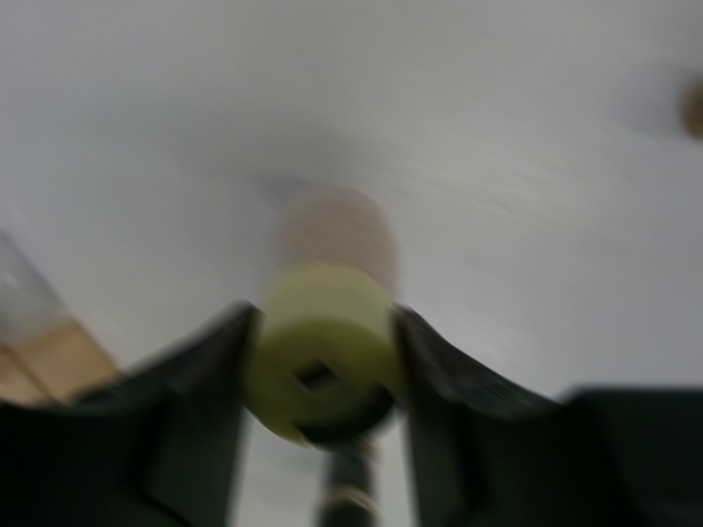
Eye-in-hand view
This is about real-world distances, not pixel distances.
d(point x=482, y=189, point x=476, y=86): 2.5 inches
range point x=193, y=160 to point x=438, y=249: 6.9 inches
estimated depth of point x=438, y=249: 11.4 inches
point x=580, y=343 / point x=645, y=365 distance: 1.9 inches
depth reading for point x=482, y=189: 11.0 inches
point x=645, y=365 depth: 11.7 inches
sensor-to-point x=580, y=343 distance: 11.7 inches
